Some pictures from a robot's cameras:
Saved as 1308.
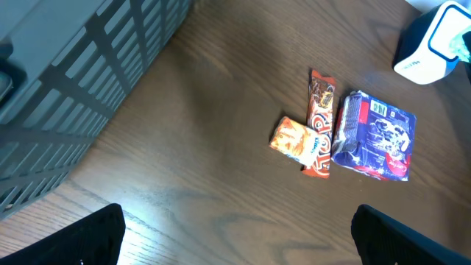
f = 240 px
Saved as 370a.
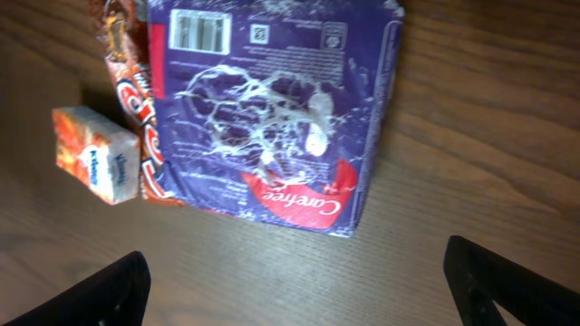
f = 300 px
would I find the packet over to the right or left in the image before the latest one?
right
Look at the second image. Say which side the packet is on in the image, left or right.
left
